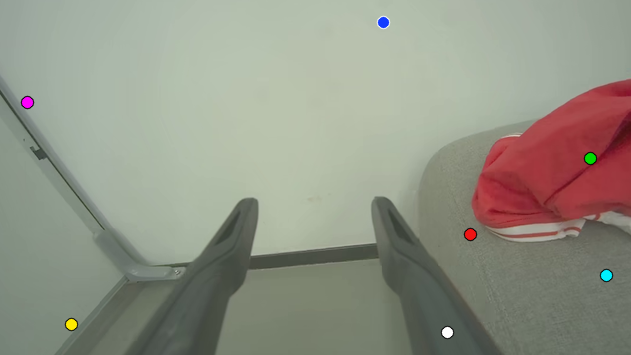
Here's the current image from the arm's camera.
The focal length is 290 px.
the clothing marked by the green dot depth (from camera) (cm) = 19.8
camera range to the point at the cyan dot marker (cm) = 19.0
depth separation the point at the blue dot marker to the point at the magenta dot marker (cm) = 21.0
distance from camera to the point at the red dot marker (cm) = 29.6
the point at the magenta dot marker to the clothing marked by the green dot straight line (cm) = 101.3
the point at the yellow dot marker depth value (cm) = 70.7
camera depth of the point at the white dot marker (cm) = 5.8
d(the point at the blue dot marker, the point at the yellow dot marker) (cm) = 99.6
